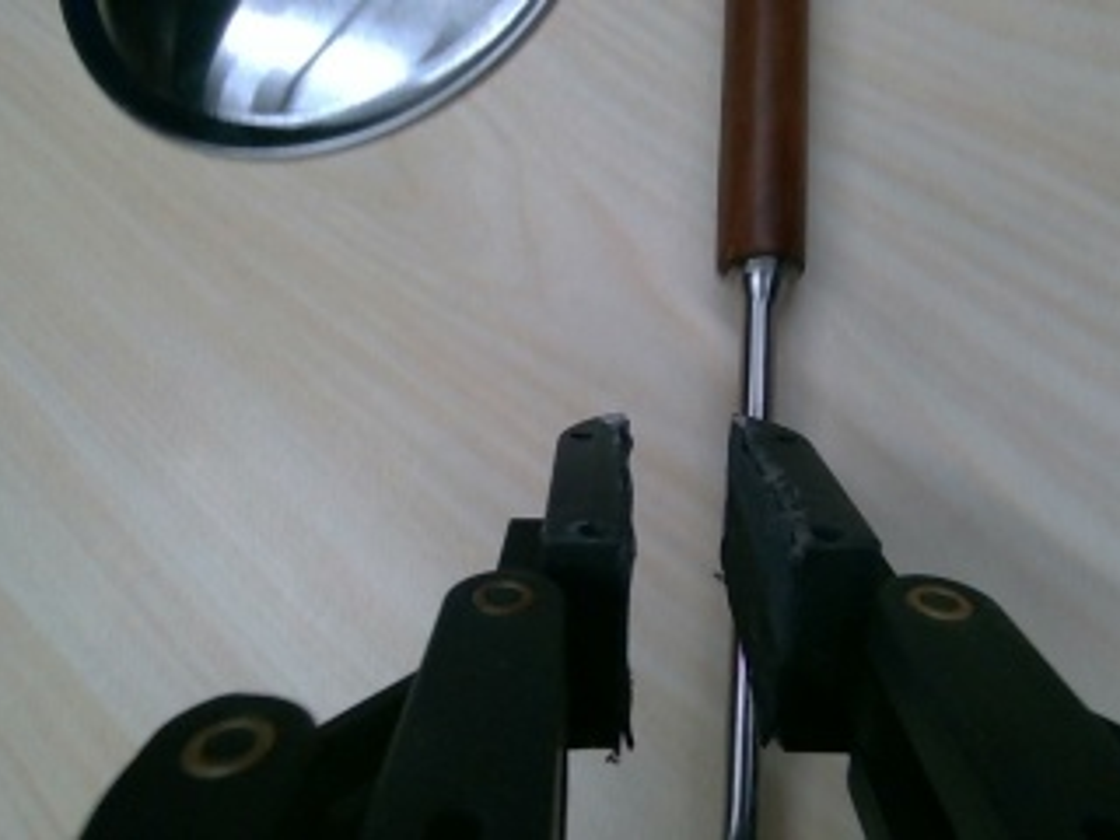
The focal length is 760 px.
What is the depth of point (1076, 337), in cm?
14.7
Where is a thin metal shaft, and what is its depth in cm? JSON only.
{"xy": [764, 271], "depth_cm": 14.7}
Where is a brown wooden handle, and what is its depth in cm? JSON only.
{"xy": [764, 78], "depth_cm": 15.3}
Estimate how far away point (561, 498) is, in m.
0.083
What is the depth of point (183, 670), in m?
0.162
